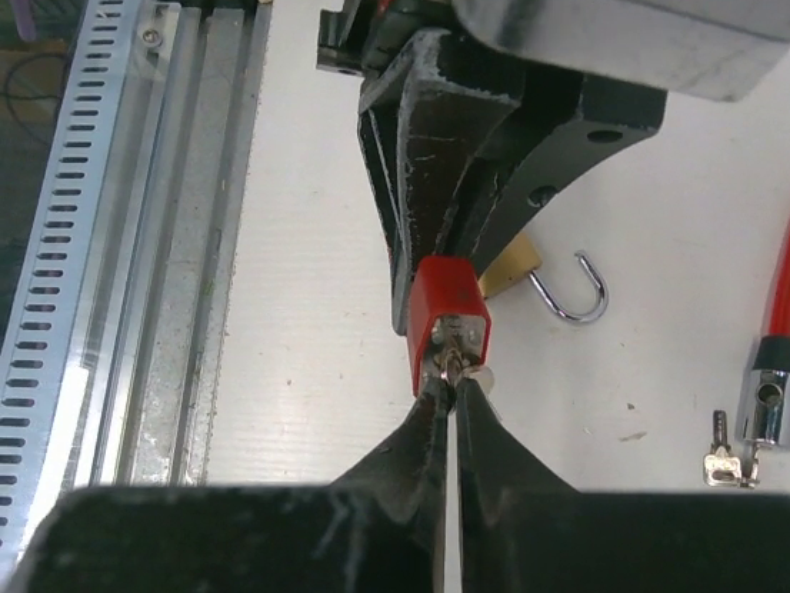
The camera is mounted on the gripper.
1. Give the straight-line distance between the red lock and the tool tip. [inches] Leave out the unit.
1
